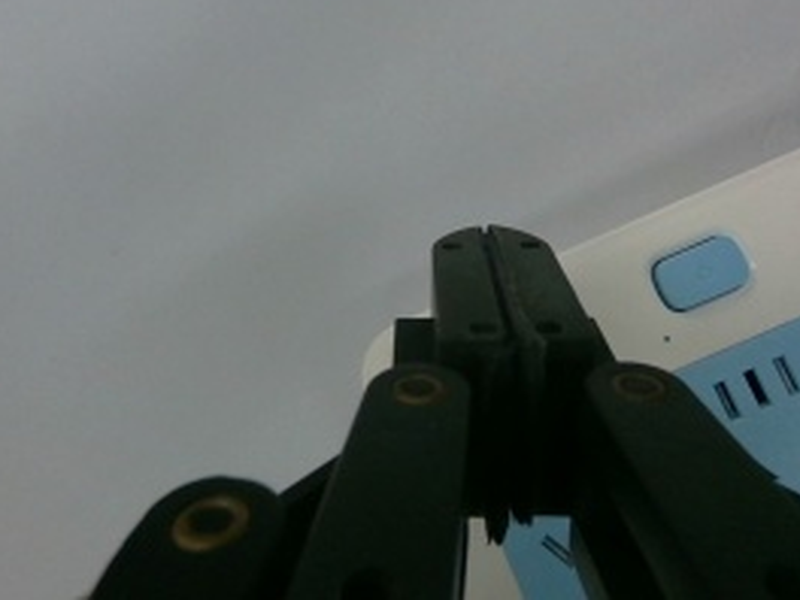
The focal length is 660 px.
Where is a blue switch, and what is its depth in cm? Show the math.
Position in the image: (701, 274)
Edge pixels: (659, 290), (743, 254)
Span in pixels = √((743 − 659)² + (290 − 254)²) = 91 px
Real span ≈ 1.8 cm
Distance from the camera = focal length × real span / span in pixels = 660 × 1.8 / 91 = 13.1 cm
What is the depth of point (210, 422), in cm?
17.3
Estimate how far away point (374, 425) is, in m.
0.07
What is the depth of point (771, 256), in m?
0.13
